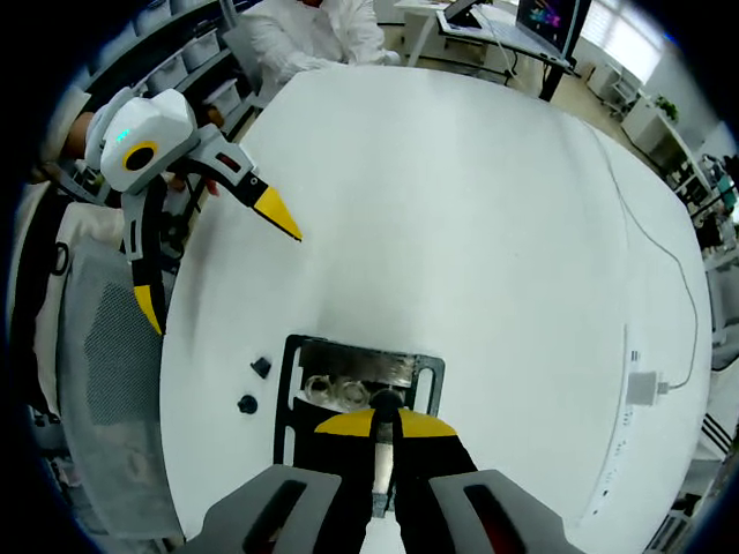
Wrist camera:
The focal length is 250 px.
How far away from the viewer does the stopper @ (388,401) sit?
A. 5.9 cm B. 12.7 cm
B. 12.7 cm
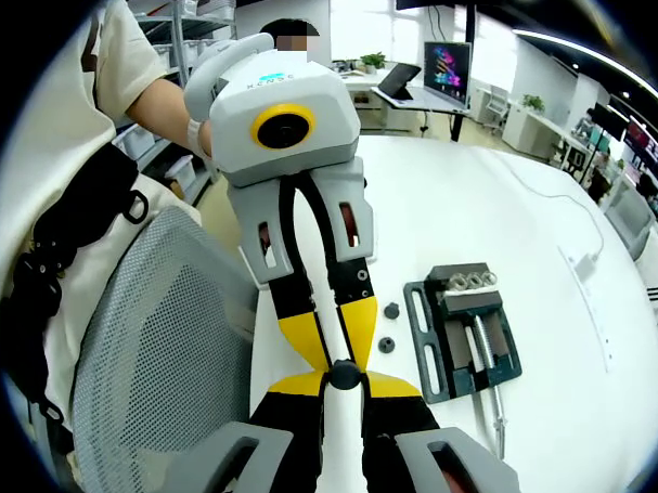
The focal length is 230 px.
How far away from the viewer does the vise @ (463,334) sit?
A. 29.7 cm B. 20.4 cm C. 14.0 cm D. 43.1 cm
B. 20.4 cm
